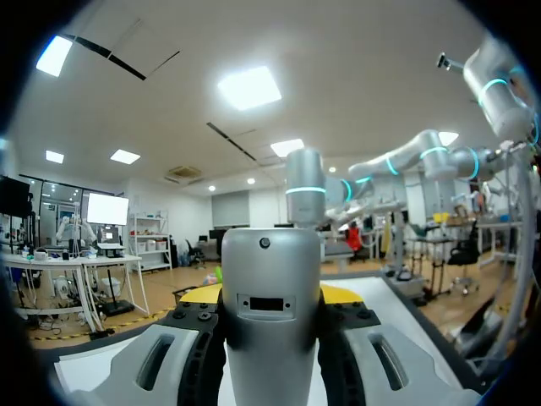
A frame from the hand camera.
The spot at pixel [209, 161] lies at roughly 373.1 cm from the camera.
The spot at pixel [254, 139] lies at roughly 303.9 cm from the camera.
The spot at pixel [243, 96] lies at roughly 181.3 cm from the camera.
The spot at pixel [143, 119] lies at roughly 187.5 cm from the camera.
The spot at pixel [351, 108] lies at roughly 217.7 cm from the camera.
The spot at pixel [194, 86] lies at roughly 159.6 cm from the camera.
